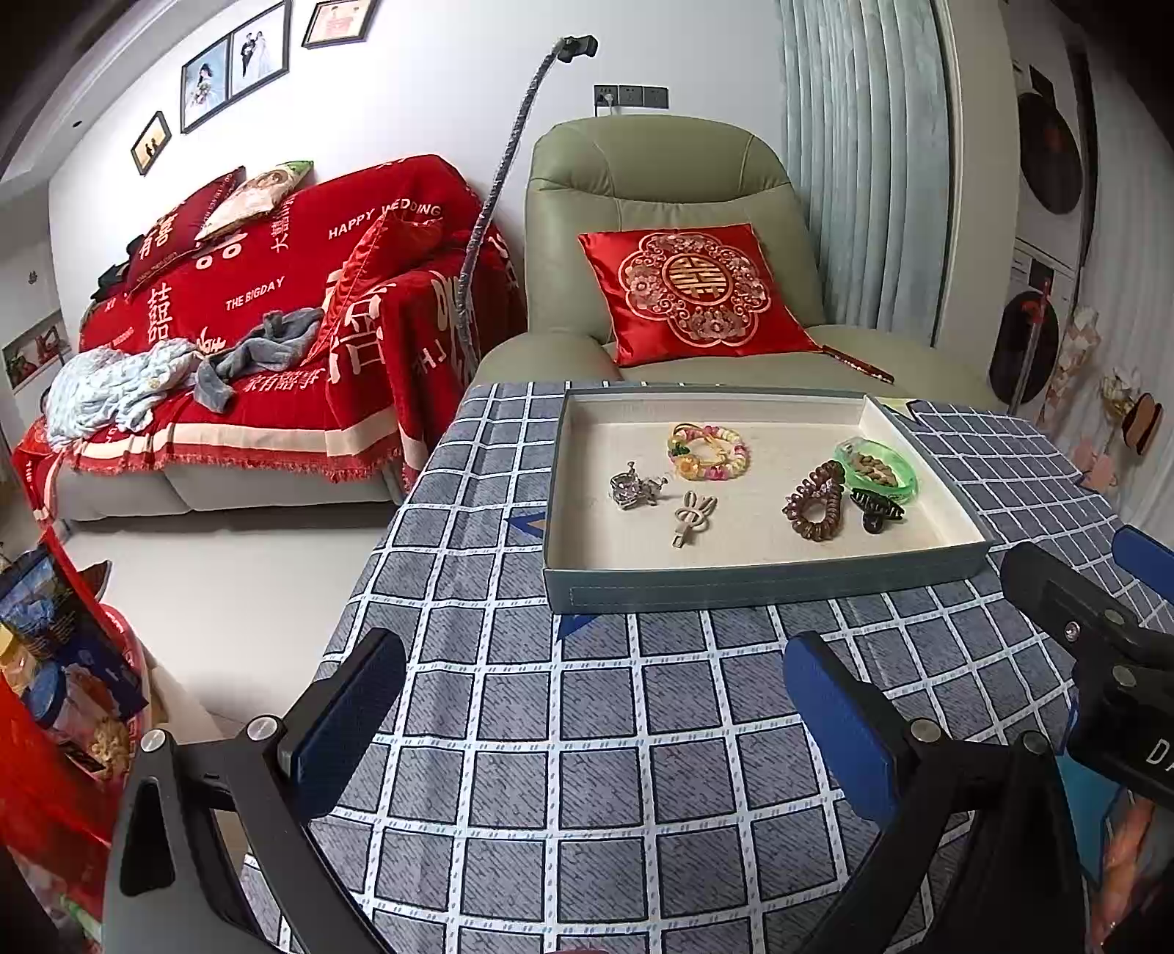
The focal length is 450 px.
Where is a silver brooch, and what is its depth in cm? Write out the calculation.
Location: (629, 492)
Opposite edges: (612, 477), (657, 500)
Size in the image = sqrt((657 - 612)**2 + (500 - 477)**2) = 51 px
Actual size ~ 3.4 cm
Depth = focal length * actual size / size in the image = 450 * 3.4 / 51 = 30.0 cm
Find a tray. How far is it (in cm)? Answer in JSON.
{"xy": [625, 428], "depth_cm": 38.8}
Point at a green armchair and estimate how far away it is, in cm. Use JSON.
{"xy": [609, 173], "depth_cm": 90.4}
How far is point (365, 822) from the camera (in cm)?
14.6
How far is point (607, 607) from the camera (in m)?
0.234
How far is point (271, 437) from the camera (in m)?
0.824
